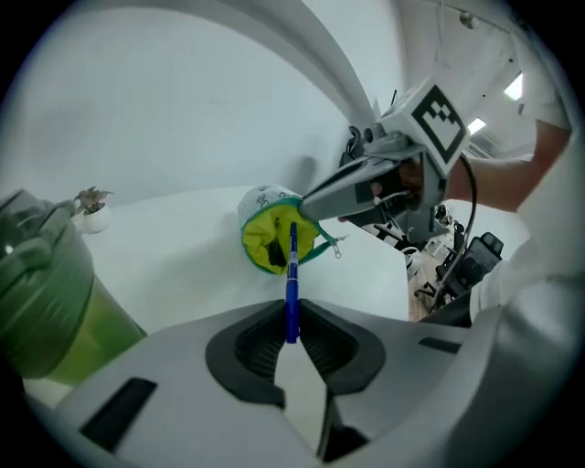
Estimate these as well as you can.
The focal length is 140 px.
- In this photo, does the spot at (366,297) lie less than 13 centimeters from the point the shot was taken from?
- no
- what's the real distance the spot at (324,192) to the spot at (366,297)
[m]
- Approximately 0.190 meters.
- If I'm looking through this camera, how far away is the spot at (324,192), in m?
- The spot at (324,192) sits about 0.125 meters away.
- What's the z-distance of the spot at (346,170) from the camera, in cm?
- That's 15.8 centimeters.
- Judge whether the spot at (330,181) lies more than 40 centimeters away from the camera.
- no
